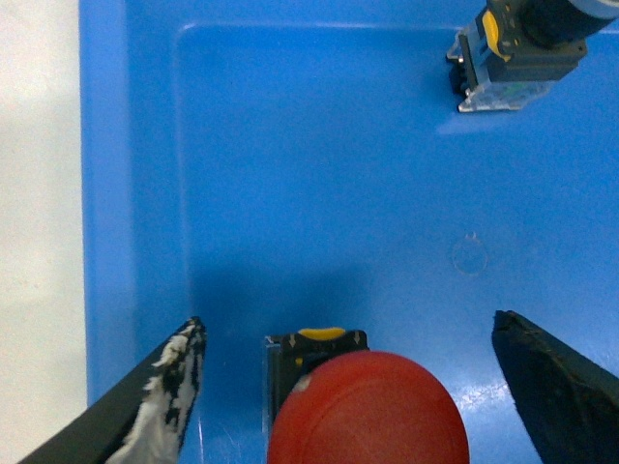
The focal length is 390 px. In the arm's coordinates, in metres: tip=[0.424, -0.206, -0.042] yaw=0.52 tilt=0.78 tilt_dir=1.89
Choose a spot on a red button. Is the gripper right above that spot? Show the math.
Red button: at (368, 410)
Where the gripper would land: (339, 328)
Gap right in the picture ≈ -0.004 m
Gap up in the picture ≈ -0.016 m
Picture right, in the arm's axes = (cos(yaw), sin(yaw)) = (cos(0.52), sin(0.52)) = (0.868, 0.497)
Picture up, in the arm's axes = (-sin(yaw), cos(yaw)) = (-0.497, 0.868)
Move = gap right × picture right + gap up × picture up = -0.004 × (0.868, 0.497) + (-0.016) × (-0.497, 0.868) = (0.004, -0.016) m
New position = tip + move = (0.424, -0.206) + (0.004, -0.016) = (0.428, -0.222) m
Length of the move = √(0.004² + (-0.016)²) = 0.016 m
Lined up (within 0.02 m)? 0.016 < 0.02, so yes
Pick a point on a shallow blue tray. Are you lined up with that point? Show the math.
Shallow blue tray: at (290, 174)
Where the gripper would land: (339, 328)
Gap right in the picture ≈ -0.011 m
Gap up in the picture ≈ 0.058 m
Picture right, in the arm's axes = (cos(yaw), sin(yaw)) = (cos(0.52), sin(0.52)) = (0.868, 0.497)
Picture up, in the arm's axes = (-sin(yaw), cos(yaw)) = (-0.497, 0.868)
Move = gap right × picture right + gap up × picture up = -0.011 × (0.868, 0.497) + 0.058 × (-0.497, 0.868) = (-0.038, 0.045) m
New position = tip + move = (0.424, -0.206) + (-0.038, 0.045) = (0.386, -0.161) m
Length of the move = √((-0.038)² + 0.045²) = 0.059 m
Lined up (within 0.02 m)? 0.059 ≥ 0.02, so no
